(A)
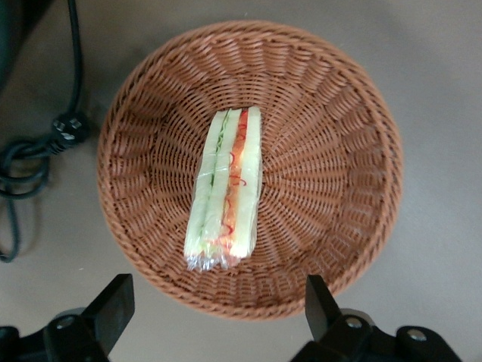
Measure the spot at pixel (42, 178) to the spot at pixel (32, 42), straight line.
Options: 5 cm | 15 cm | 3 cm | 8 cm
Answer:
15 cm
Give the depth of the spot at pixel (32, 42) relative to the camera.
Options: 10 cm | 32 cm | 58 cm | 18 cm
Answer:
32 cm
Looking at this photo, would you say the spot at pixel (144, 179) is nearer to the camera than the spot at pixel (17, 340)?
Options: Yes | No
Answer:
No
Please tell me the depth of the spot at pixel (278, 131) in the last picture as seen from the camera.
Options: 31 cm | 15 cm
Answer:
31 cm
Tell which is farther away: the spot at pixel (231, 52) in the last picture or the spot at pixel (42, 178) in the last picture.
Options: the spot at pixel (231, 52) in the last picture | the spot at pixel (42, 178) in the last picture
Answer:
the spot at pixel (42, 178) in the last picture
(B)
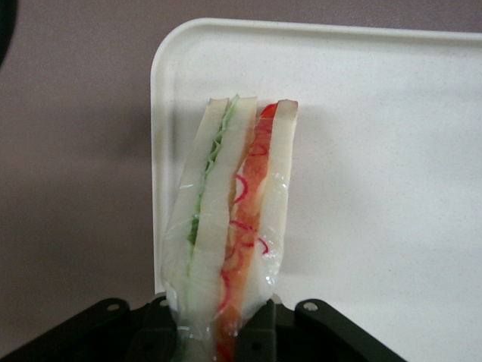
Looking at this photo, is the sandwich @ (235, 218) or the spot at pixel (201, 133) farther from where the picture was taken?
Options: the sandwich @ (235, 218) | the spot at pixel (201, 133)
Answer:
the spot at pixel (201, 133)
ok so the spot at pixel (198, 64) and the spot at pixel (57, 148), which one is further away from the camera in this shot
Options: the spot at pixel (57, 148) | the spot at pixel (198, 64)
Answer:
the spot at pixel (57, 148)
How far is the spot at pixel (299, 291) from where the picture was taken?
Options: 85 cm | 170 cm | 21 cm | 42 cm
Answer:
21 cm
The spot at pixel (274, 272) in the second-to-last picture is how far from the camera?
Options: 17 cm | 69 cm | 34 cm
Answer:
34 cm
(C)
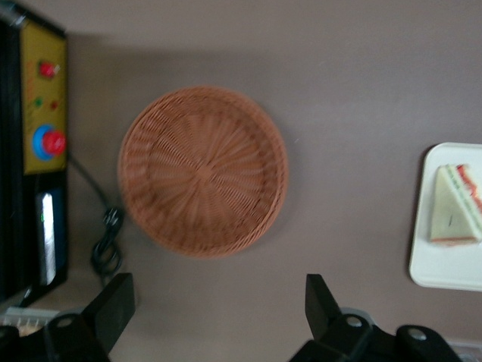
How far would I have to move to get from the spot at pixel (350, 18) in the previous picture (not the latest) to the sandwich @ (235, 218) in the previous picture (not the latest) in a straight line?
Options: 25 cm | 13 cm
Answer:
13 cm
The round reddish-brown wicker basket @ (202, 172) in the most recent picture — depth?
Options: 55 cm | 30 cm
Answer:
55 cm
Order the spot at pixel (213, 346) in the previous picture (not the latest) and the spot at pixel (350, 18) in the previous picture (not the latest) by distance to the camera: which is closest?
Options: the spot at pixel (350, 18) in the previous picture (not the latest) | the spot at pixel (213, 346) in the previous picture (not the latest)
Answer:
the spot at pixel (213, 346) in the previous picture (not the latest)
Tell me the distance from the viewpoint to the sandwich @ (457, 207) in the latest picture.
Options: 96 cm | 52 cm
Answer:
52 cm
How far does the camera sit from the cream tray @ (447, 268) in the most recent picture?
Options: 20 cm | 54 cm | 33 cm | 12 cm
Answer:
54 cm
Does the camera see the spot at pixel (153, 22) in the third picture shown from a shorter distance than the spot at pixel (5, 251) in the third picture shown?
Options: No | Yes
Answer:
No
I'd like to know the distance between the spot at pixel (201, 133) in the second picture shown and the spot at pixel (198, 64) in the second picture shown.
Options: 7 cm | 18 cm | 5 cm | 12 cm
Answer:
5 cm
